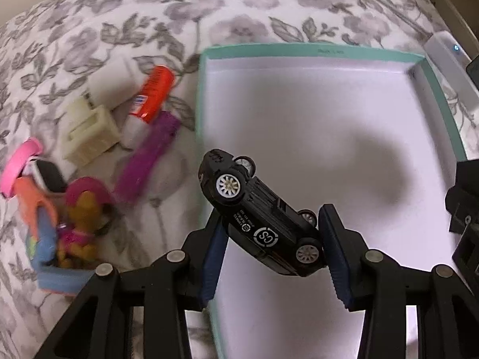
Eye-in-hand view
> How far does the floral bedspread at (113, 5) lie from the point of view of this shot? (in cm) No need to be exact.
25 cm.
